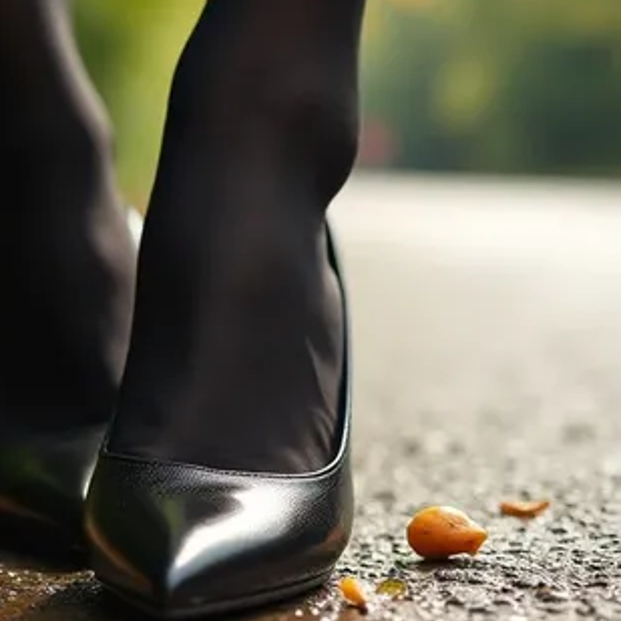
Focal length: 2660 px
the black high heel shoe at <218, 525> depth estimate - 74.6 cm
